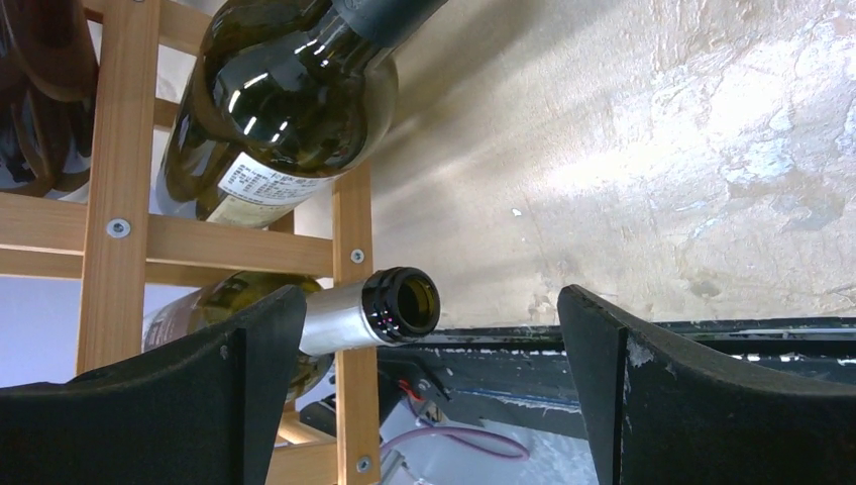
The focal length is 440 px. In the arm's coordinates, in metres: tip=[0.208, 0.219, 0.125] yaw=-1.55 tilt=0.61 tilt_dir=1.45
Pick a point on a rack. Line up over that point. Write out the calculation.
Rack: at (58, 245)
Going straight down, the gripper lands at: (566, 140)
Gap right in the image ≈ -0.127 m
Gap up in the image ≈ 0.003 m
Image right, in the arm's axes = (cos(yaw), sin(yaw)) = (cos(-1.55), sin(-1.55)) = (0.021, -1.000)
Image up, in the arm's axes = (-sin(yaw), cos(yaw)) = (1.000, 0.021)
Move = gap right × image right + gap up × image up = -0.127 × (0.021, -1.000) + 0.003 × (1.000, 0.021) = (0.000, 0.127) m
Target = tip + move = (0.208, 0.219) + (0.000, 0.127) = (0.208, 0.346) m
Length of the move = √(0.000² + 0.127²) = 0.127 m
Already lined up (within 0.02 m)? 0.127 ≥ 0.02, so no
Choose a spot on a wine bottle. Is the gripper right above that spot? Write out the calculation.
Wine bottle: at (284, 118)
Going straight down, the gripper lands at: (566, 140)
Gap right in the image ≈ -0.065 m
Gap up in the image ≈ 0.041 m
Image right, in the arm's axes = (cos(yaw), sin(yaw)) = (cos(-1.55), sin(-1.55)) = (0.021, -1.000)
Image up, in the arm's axes = (-sin(yaw), cos(yaw)) = (1.000, 0.021)
Move = gap right × image right + gap up × image up = -0.065 × (0.021, -1.000) + 0.041 × (1.000, 0.021) = (0.040, 0.066) m
Target = tip + move = (0.208, 0.219) + (0.040, 0.066) = (0.248, 0.285) m
Length of the move = √(0.040² + 0.066²) = 0.077 m
Lined up (within 0.02 m)? 0.077 ≥ 0.02, so no
